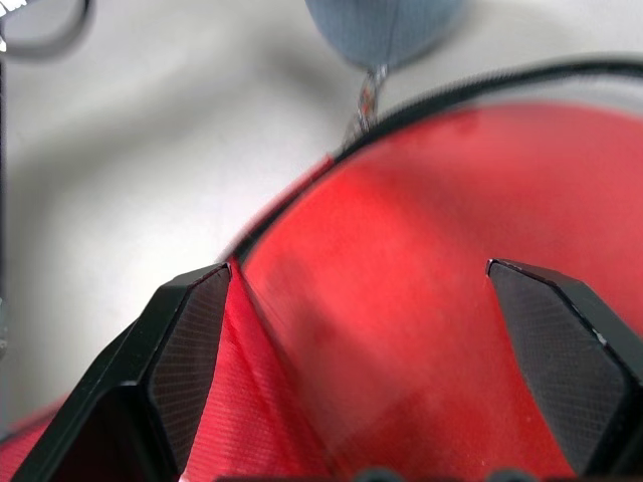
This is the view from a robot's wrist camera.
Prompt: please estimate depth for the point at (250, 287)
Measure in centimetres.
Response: 13.4 centimetres

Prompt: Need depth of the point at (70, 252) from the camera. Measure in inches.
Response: 7.2 inches

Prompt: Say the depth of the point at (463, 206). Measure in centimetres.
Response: 12.9 centimetres

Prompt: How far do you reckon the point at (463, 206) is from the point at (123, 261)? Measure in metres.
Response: 0.141 metres

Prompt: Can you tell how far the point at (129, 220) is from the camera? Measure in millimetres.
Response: 182 millimetres

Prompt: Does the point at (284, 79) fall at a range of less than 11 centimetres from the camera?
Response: Nope

